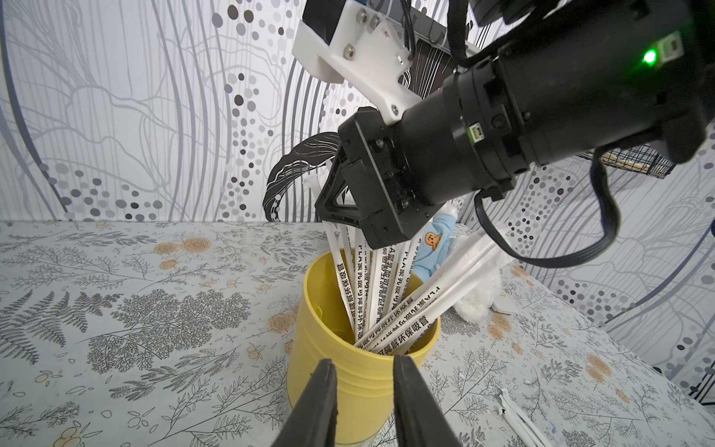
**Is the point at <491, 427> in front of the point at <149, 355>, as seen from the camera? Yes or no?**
no

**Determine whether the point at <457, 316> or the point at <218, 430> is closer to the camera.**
the point at <218, 430>

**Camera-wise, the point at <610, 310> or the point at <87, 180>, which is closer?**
the point at <87, 180>

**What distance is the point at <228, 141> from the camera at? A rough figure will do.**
46 cm

